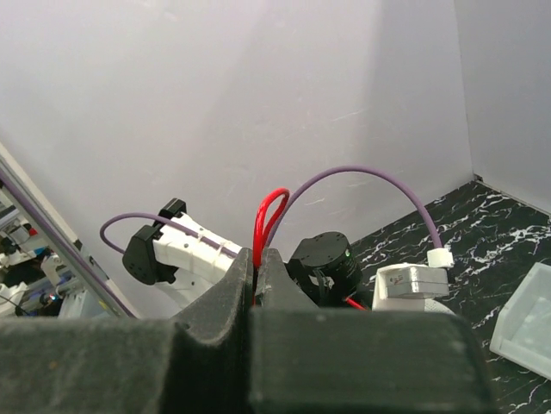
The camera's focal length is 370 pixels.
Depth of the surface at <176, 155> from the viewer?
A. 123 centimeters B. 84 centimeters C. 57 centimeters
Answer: B
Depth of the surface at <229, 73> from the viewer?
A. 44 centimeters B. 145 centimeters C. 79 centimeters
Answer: C
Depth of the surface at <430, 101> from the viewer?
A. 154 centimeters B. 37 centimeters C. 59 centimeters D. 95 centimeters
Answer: D
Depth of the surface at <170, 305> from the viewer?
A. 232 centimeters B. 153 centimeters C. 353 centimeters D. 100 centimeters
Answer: D
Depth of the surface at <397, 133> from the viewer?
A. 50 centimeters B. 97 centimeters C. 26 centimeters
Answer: B
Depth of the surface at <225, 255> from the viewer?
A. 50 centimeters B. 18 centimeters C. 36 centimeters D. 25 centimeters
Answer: A
